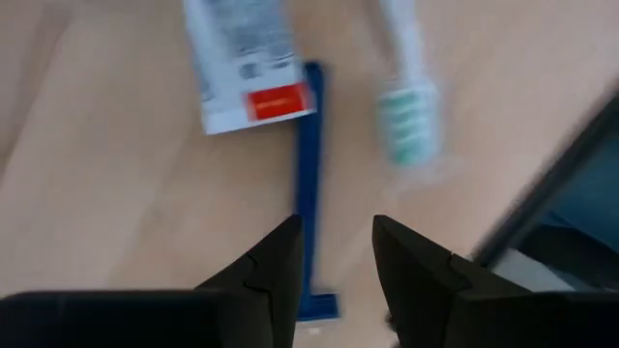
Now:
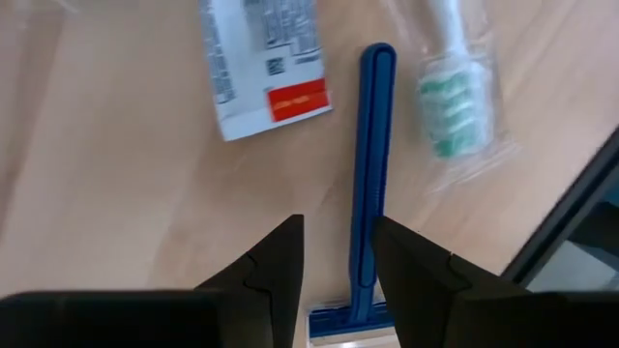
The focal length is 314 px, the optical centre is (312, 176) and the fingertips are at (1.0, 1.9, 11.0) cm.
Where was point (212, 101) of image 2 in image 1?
[197, 99]
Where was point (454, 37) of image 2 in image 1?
[407, 61]
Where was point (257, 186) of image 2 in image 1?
[232, 176]
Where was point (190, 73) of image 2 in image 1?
[178, 73]
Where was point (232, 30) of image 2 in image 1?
[214, 39]
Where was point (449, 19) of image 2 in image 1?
[404, 46]
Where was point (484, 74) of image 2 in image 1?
[435, 95]
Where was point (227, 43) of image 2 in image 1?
[210, 49]
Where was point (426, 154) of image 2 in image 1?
[382, 160]
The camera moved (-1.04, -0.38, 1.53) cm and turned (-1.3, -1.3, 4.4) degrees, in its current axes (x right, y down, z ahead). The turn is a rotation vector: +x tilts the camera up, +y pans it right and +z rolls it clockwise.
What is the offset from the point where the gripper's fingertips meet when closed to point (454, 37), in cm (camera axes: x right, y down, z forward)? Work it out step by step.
In image 1: (407, 61)
Lens distortion: small
Without the rotation = (407, 61) rotated by (1.3, 1.3, -4.4) degrees = (406, 45)
Parallax in x = 406 - 454 = -48 px
Pixels from centre = 406 - 312 = 94 px
Depth = (focal length × move right - pixels from centre × move ahead) / parallax = (314 × (-1.04) - 94 × 1.53) / (-48) = (-326.56 - 143.82) / (-48) = -470.38 / (-48) = 9.8 cm
Right of the camera = (x - centre x) × depth / focal length = (454 - 312) × 9.8 / 314 = 4.4 cm
Down from the camera = (y - centre y) × depth / focal length = (37 - 176) × 9.8 / 314 = -4.3 cm
From the fingertips = (right, down, depth) - fingertips = (4.4, -4.3, 9.8) - (1.0, 1.9, 11.0) = (3.4, -6.2, -1.2) cm
If I closed now, would that point be between the fingertips? no
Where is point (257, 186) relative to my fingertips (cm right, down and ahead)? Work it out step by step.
In image 1: (232, 176)
Lens distortion: small
Without the rotation = (232, 176) rotated by (1.3, 1.3, -4.4) degrees = (239, 175)
Parallax in x = 239 - 257 = -18 px
Pixels from centre = 239 - 312 = -73 px
Depth = (focal length × move right - pixels from centre × move ahead) / parallax = (314 × (-1.04) - (-73) × 1.53) / (-18) = (-326.56 - (-111.69)) / (-18) = -214.87 / (-18) = 11.9 cm
Right of the camera = (x - centre x) × depth / focal length = (257 - 312) × 11.9 / 314 = -2.1 cm
Down from the camera = (y - centre y) × depth / focal length = (186 - 176) × 11.9 / 314 = 0.4 cm
From the fingertips = (right, down, depth) - fingertips = (-2.1, 0.4, 11.9) - (1.0, 1.9, 11.0) = (-3.1, -1.5, 0.9) cm
If I closed now, would that point be between the fingertips? maybe
